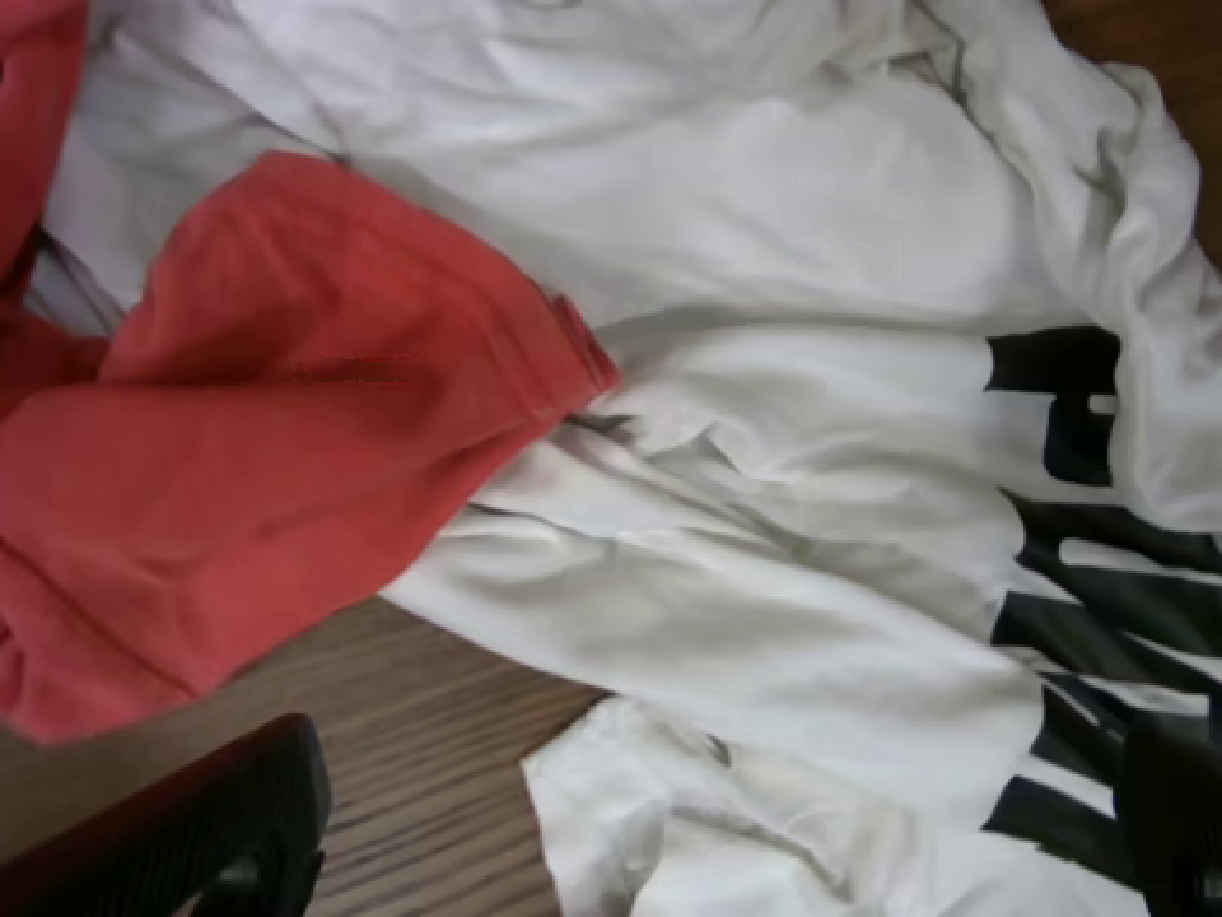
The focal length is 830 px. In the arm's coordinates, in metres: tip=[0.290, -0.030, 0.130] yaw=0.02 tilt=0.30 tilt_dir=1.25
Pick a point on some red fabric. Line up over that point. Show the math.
Red fabric: at (199, 472)
Going straight down, the gripper lands at: (692, 523)
Offset right in the picture ≈ -0.109 m
Offset up in the picture ≈ 0.018 m
Picture right, in the arm's axes = (cos(yaw), sin(yaw)) = (cos(0.02), sin(0.02)) = (1.000, 0.020)
Picture up, in the arm's axes = (-sin(yaw), cos(yaw)) = (-0.020, 1.000)
Move = offset right × picture right + offset up × picture up = -0.109 × (1.000, 0.020) + 0.018 × (-0.020, 1.000) = (-0.109, 0.016) m
Target = tip + move = (0.290, -0.030) + (-0.109, 0.016) = (0.181, -0.014) m
Distance to move = √((-0.109)² + 0.016²) = 0.110 m
Already lined up (within 0.02 m)? 0.110 ≥ 0.02, so no
